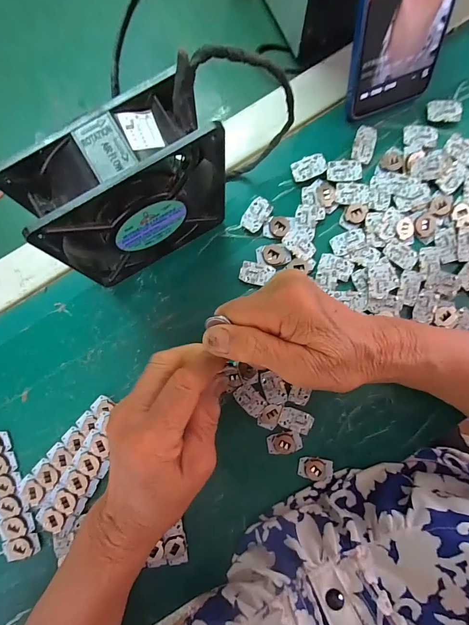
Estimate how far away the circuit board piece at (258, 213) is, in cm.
27.7
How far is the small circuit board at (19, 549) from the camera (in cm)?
26.7
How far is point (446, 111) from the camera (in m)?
0.276
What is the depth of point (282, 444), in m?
0.274
